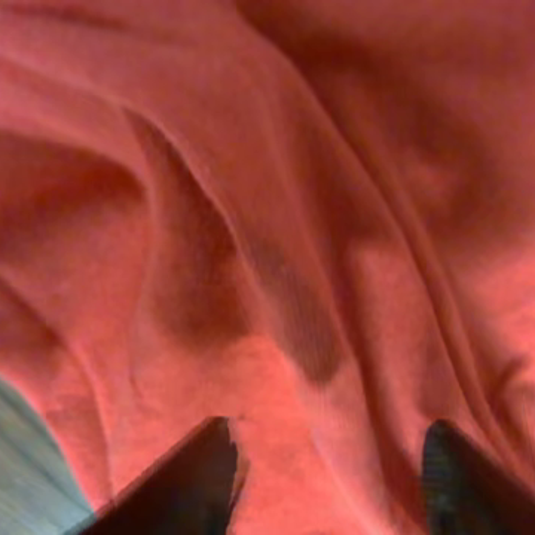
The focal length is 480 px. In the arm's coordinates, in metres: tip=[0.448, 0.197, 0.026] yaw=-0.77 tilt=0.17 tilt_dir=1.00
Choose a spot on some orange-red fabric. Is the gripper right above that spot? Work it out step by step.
Orange-red fabric: pixel (336, 222)
Spot straight below the gripper: (330, 377)
Error right in the image ≈ 0.001 m
Error up in the image ≈ 0.038 m
Image right, in the arm's axes = (cos(yaw), sin(yaw)) = (cos(-0.77), sin(-0.77)) = (0.718, -0.696)
Image up, in the arm's axes = (-sin(yaw), cos(yaw)) = (0.696, 0.718)
Move = error right · image right + error up · image up = 0.001 · (0.718, -0.696) + 0.038 · (0.696, 0.718) = (0.027, 0.027) m
New position = tip + move = (0.448, 0.197) + (0.027, 0.027) = (0.475, 0.224) m
Distance to move = √(0.027² + 0.027²) = 0.038 m
Lined up (within 0.02 m)? 0.038 ≥ 0.02, so no
